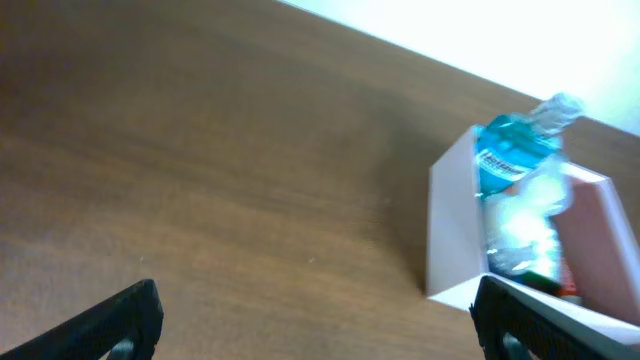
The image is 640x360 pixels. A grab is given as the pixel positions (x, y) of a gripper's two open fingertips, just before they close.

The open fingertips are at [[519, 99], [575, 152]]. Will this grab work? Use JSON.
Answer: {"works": false, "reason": "off_balance"}

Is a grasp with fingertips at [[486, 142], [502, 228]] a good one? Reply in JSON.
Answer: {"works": false, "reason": "misses"}

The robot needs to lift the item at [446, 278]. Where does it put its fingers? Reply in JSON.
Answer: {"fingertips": [[535, 100], [558, 153]]}

